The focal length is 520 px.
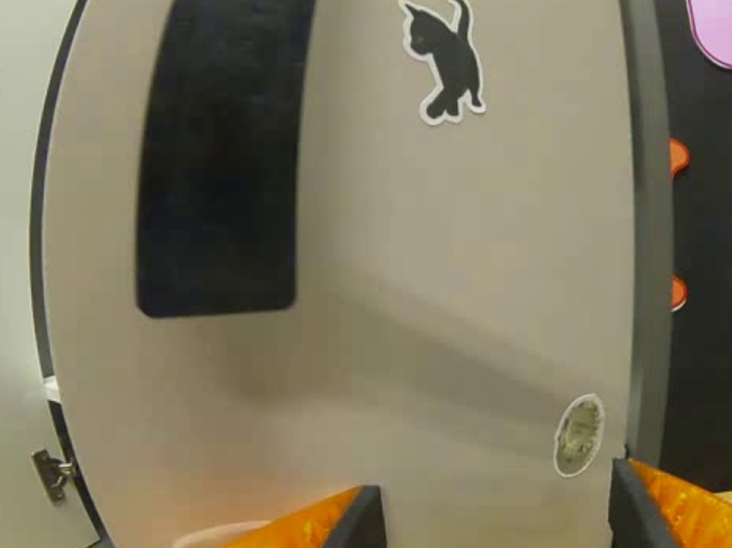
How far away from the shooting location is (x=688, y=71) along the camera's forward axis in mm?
600

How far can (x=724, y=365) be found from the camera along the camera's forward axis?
2.011 feet

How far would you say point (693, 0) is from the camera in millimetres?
588

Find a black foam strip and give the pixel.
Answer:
(228,68)

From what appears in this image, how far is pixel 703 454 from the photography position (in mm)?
632

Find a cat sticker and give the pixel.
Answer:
[447,55]

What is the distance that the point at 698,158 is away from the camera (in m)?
0.607
